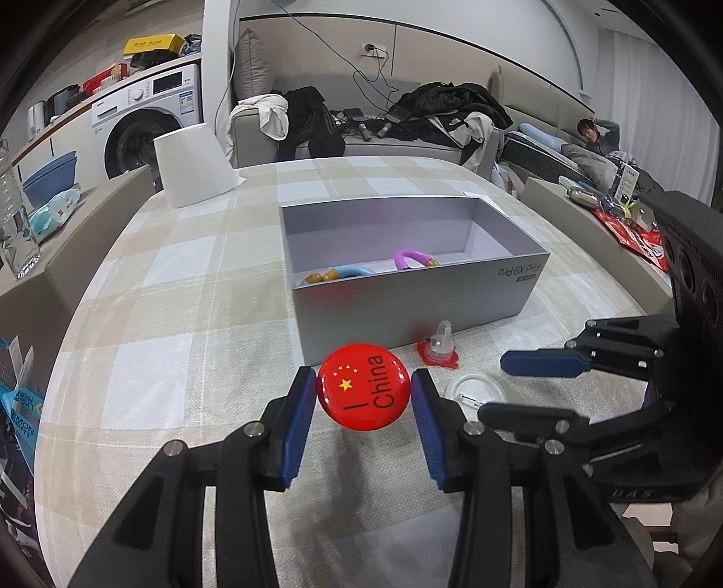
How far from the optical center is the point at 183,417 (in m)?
0.132

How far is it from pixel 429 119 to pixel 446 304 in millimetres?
1454

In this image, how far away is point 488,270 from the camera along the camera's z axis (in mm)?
158

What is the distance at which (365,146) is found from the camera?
105.9cm

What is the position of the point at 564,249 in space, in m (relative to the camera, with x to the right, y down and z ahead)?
(0.296, -0.087, 0.320)

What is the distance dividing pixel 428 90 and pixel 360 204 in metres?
1.557

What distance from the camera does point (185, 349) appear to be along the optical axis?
167mm

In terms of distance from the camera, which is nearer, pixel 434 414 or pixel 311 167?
pixel 434 414

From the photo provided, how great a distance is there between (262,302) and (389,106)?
1.664 meters

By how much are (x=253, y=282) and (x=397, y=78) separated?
6.345ft

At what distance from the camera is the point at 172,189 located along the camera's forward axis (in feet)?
1.053

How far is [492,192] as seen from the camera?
17.52 inches

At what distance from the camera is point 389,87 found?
1.345m

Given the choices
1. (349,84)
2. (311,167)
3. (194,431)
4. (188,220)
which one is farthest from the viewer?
(349,84)

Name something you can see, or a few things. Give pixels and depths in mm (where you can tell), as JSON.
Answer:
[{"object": "purple ring", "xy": [414, 260]}, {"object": "counter", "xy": [181, 362], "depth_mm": 159}, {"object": "white folded card", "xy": [192, 165], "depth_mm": 313}, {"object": "red badge", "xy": [364, 391], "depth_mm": 117}]

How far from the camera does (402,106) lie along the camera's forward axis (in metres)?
1.257

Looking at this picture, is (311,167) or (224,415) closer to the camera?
(224,415)

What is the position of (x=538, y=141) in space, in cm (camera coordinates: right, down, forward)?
(133.9, -126.4, 150.8)
